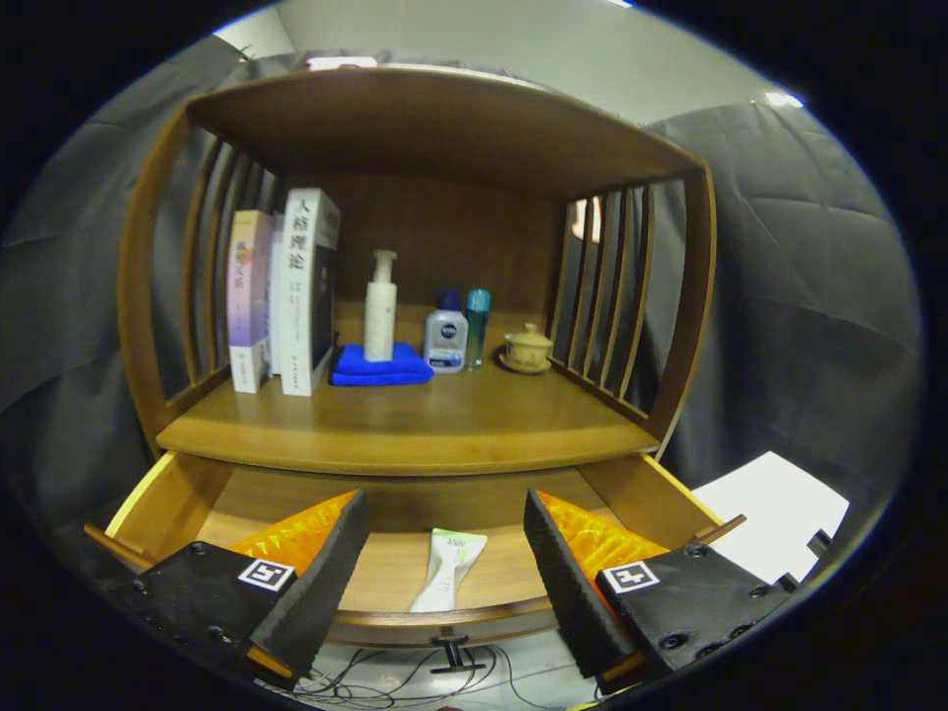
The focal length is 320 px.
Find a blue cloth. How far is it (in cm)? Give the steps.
Pixel: (402, 371)
Endpoints: (336, 366), (425, 362)
Apparent size = √((425 − 336)² + (366 − 362)²) = 89 px
True size ≈ 11.9 cm
Depth = focal length × true size / apparent size = 320 × 11.9 / 89 = 42.8 cm
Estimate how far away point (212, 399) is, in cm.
29.8
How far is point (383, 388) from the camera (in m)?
0.401
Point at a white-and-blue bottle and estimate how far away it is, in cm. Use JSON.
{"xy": [445, 322], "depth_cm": 45.6}
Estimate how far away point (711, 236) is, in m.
0.243
